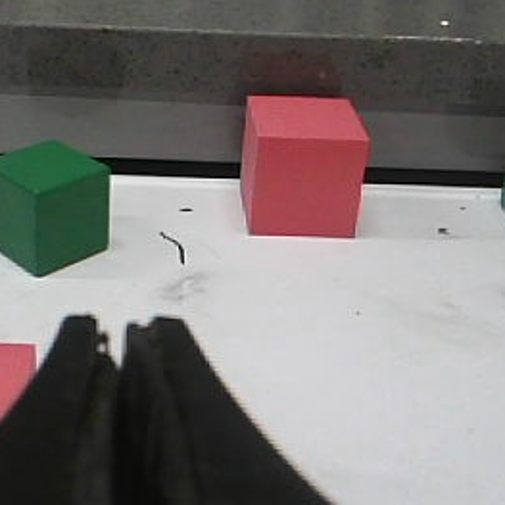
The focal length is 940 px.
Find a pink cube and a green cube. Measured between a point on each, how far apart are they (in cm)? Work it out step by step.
Pink cube: at (306, 144), depth ≈ 49.8 cm
Green cube: at (45, 192), depth ≈ 46.0 cm
Offset in the image plane ≈ 13.7 cm
Depth offset = 49.8 - 46.0 = 3.8 cm
Distance = sqrt(offset in the image plane^2 + depth offset^2) = sqrt(13.7^2 + 3.8^2) = 14.2 cm
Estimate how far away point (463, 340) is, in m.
0.442
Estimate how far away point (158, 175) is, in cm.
59.4
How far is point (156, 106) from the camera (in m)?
0.572
